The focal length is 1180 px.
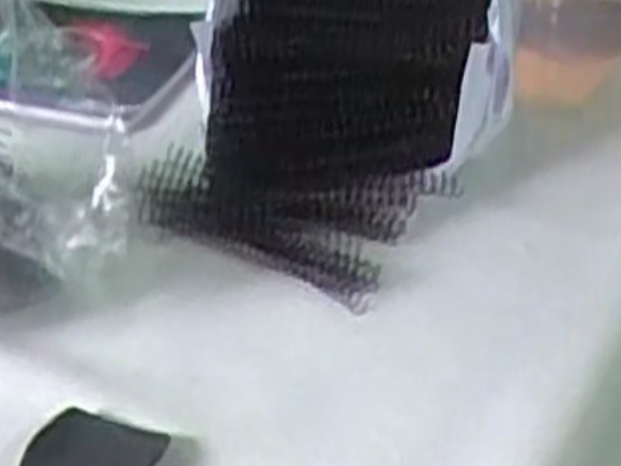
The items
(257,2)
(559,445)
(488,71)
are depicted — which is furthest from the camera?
(257,2)

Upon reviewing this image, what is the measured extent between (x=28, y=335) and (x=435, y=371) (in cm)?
21.7

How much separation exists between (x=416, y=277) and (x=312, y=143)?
0.107 meters

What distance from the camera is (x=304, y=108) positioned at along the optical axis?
706mm

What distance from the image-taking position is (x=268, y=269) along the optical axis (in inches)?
25.61

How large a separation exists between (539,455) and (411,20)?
309 millimetres

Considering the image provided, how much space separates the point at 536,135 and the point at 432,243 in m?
0.122

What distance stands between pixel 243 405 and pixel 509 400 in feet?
0.420

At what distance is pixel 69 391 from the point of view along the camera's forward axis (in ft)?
1.912

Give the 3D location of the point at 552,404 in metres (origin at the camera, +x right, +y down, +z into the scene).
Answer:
(0.114, 0.081, 0.554)

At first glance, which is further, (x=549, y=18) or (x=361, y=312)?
(x=549, y=18)

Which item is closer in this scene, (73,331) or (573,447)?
(573,447)

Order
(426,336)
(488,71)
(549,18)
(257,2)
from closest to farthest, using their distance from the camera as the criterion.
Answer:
(426,336) < (488,71) < (257,2) < (549,18)

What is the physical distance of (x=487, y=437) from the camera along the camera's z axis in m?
0.540

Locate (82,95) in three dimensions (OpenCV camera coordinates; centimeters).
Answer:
(-15.3, -9.2, 80.0)

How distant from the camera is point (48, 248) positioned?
0.593 metres

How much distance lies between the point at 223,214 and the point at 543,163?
0.645ft

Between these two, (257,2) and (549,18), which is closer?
(257,2)

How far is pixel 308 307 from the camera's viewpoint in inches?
24.66

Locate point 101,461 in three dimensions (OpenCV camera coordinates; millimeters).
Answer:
(-97, 107, 545)

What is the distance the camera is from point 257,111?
0.731m

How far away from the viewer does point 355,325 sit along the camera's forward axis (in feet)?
2.020

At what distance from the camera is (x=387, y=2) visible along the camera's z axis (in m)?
0.745
